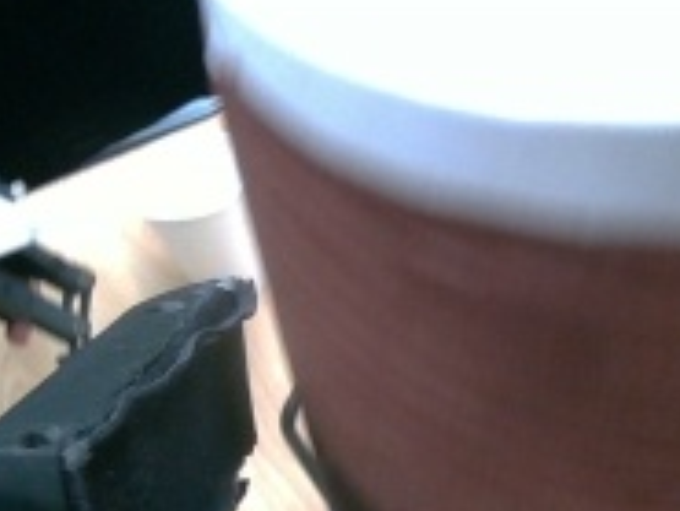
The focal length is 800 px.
Between the spot at 64,229 and the spot at 288,494, the nearer to the camera turns out to be the spot at 288,494.
The distance separating the spot at 5,439 and the spot at 45,303 is roughly 32cm.
Seen from the camera, the spot at 156,358 lies at a depth of 10cm.
A string stretched from the spot at 288,494 to the spot at 79,336 would measure 14cm.
